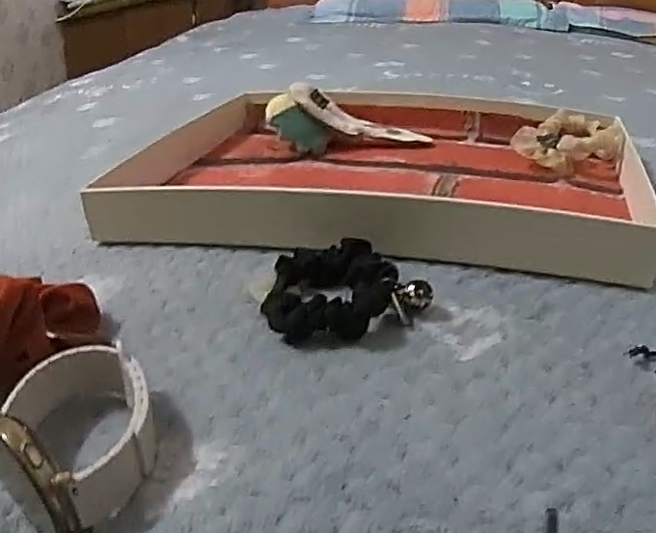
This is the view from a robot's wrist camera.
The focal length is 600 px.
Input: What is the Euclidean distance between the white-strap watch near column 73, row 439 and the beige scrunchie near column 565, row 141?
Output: Estimated: 35.9 centimetres.
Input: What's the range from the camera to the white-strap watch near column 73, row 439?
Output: Looks like 20.9 centimetres.
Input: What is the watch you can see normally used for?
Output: It is normally worn on the wrist to tell the time.
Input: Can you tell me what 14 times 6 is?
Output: 84
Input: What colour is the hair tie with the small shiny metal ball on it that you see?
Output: Black
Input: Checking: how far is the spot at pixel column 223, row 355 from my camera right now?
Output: The camera is 24.6 centimetres from the spot at pixel column 223, row 355.
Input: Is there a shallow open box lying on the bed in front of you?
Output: Yes, a shallow open box is lying on the bed.
